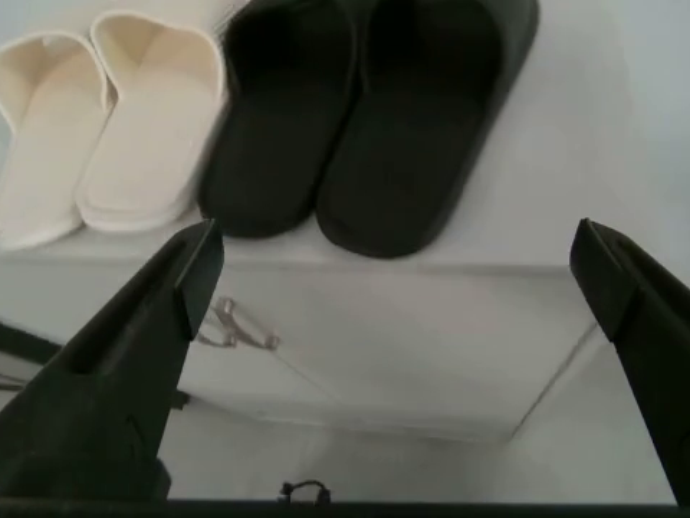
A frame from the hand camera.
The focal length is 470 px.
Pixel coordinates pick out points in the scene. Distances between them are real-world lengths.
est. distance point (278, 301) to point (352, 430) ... 631 millimeters
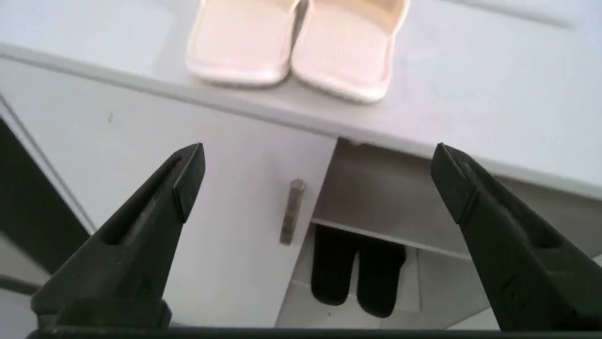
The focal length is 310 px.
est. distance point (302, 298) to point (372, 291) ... 132 millimeters
